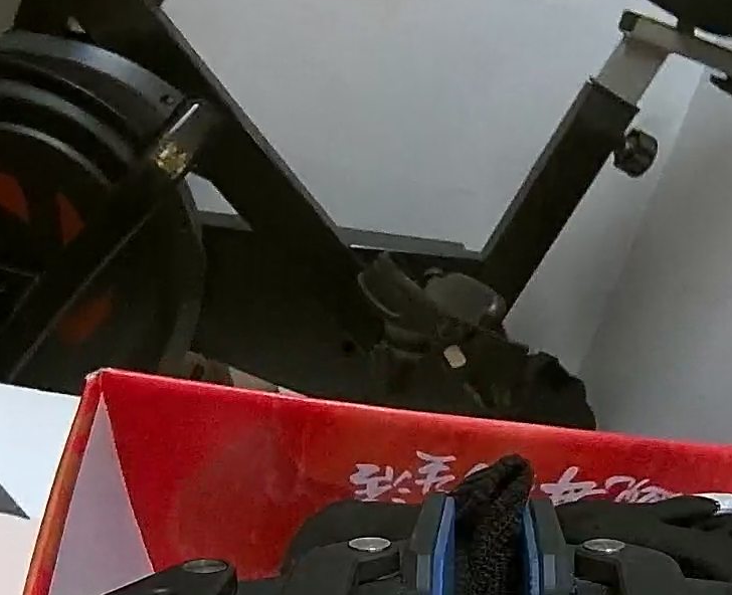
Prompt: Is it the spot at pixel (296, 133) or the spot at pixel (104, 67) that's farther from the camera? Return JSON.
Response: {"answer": "spot at pixel (296, 133)"}

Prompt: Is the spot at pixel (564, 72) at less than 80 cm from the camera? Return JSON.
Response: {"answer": false}

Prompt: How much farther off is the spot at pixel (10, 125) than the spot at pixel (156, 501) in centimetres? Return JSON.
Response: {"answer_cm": 45.0}

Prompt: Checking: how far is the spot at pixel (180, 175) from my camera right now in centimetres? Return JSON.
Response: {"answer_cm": 74.0}

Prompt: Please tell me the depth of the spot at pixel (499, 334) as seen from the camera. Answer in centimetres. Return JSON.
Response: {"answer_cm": 66.4}

